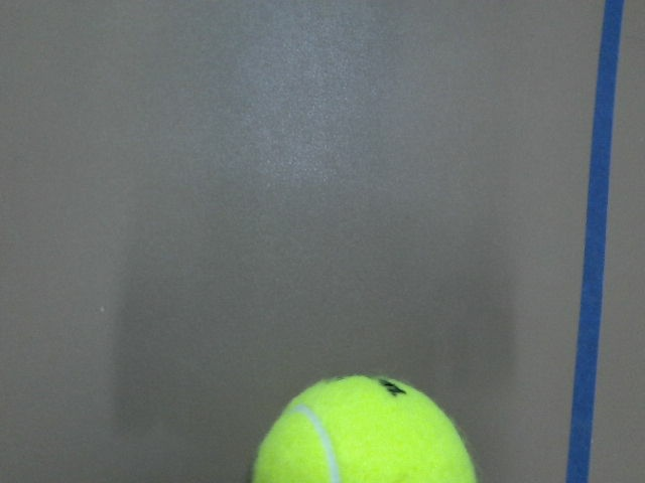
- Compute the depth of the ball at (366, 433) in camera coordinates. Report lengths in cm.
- 13 centimetres
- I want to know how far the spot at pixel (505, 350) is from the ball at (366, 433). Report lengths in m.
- 0.10 metres
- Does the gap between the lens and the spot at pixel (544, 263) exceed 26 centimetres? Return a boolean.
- false
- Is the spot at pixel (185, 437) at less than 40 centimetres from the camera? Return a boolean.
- true
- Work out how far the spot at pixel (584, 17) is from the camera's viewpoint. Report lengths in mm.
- 227 millimetres
